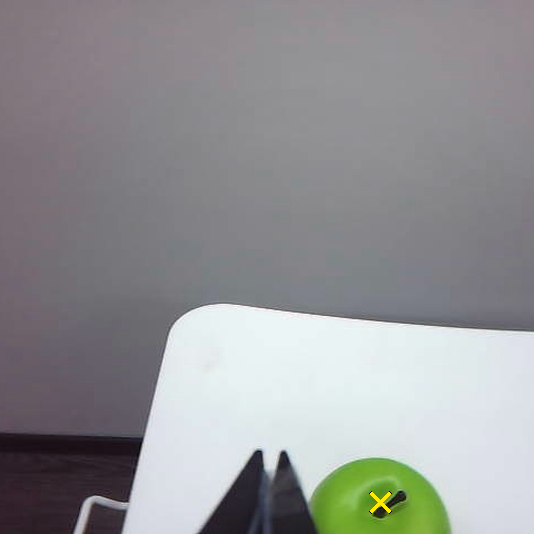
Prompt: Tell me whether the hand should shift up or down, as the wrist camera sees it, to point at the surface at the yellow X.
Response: Down

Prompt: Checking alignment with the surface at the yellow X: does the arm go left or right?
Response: Right

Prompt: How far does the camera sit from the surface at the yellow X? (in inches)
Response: 10.6 in

